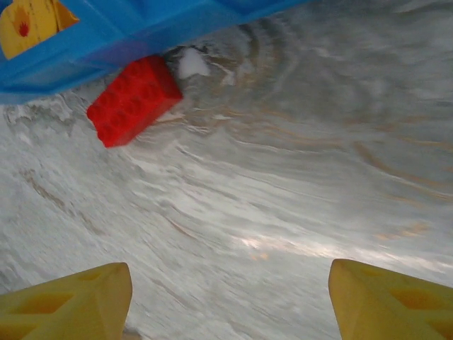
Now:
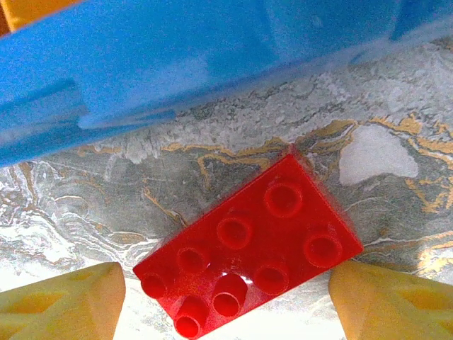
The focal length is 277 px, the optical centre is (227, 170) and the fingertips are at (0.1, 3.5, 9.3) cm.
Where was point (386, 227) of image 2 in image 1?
[197, 102]
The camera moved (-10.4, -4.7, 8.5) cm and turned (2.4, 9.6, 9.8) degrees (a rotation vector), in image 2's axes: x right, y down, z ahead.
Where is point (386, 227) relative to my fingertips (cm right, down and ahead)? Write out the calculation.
Same point in image 1: (197, 102)
Lens distortion: small
With the camera's turn undone = (197, 102) rotated by (-2.4, -9.6, -9.8) degrees = (139, 122)
Shift in x = 139 - 386 = -247 px
Pixels from centre = 139 - 227 = -88 px
Depth = (focal length * move right - pixels from centre * move ahead) / shift = (277 * (-10.4) - (-88) * 8.5) / (-247) = (-2880.8 - (-748)) / (-247) = -2132.8 / (-247) = 8.6 cm
Right of the camera = (x - centre x) * depth / focal length = (386 - 227) * 8.6 / 277 = 4.9 cm
Down from the camera = (y - centre y) * depth / focal length = (227 - 170) * 8.6 / 277 = 1.8 cm
Offset = (right, down, depth) - fingertips = (4.9, 1.8, 8.6) - (0.1, 3.5, 9.3) = (4.8, -1.7, -0.7) cm
Is that point where the fingertips would close? maybe
